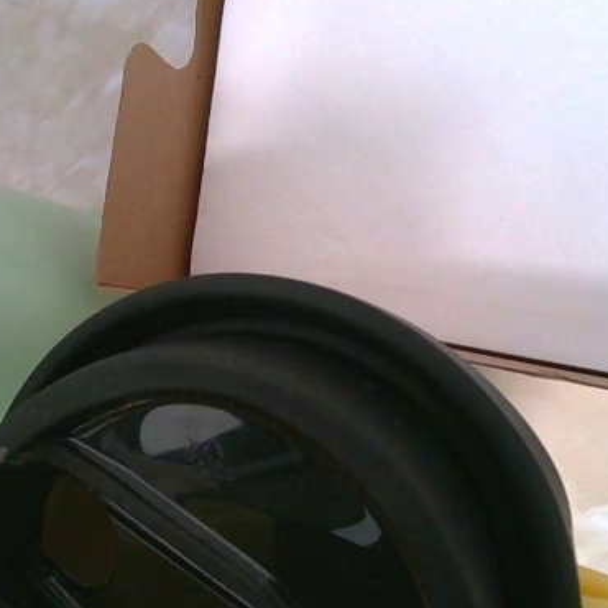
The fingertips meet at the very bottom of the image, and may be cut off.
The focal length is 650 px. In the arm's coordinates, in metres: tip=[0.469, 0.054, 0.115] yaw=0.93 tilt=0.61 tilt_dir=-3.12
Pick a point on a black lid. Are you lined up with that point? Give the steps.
Black lid: pixel (253, 515)
Spot straight below the gripper: (241, 597)
Offset right in the image ≈ 0.009 m
Offset up in the image ≈ 0.016 m
Image right, in the arm's axes = (cos(yaw), sin(yaw)) = (cos(0.93), sin(0.93)) = (0.598, 0.802)
Image up, in the arm's axes = (-sin(yaw), cos(yaw)) = (-0.802, 0.598)
Move = offset right × image right + offset up × image up = 0.009 × (0.598, 0.802) + 0.016 × (-0.802, 0.598) = (-0.007, 0.017) m
Goal = tip + move = (0.469, 0.054) + (-0.007, 0.017) = (0.462, 0.071) m
Distance to move = √((-0.007)² + 0.017²) = 0.018 m
Lined up (within 0.02 m)? 0.018 < 0.02, so yes
